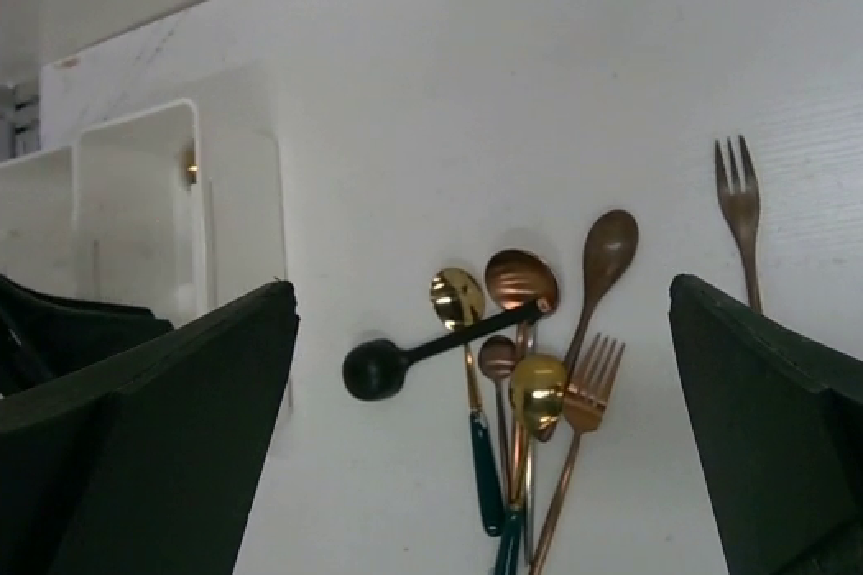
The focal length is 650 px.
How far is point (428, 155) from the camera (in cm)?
49.0
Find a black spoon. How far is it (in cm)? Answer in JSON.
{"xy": [375, 368], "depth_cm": 47.0}
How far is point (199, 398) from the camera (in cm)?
10.3
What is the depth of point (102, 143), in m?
0.54
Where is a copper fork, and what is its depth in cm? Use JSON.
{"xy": [737, 191], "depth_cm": 39.1}
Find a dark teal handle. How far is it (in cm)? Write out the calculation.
Pixel: (489, 487)
Endpoints: (478, 410), (496, 536)
Size in the image = sqrt((496 - 478)^2 + (536 - 410)^2) = 127 px
Physical size ≈ 8.2 cm
Distance = focal length * physical size / size in the image = 650 * 8.2 / 127 = 42.0 cm
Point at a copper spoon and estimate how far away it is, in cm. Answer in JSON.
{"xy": [609, 252], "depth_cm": 41.4}
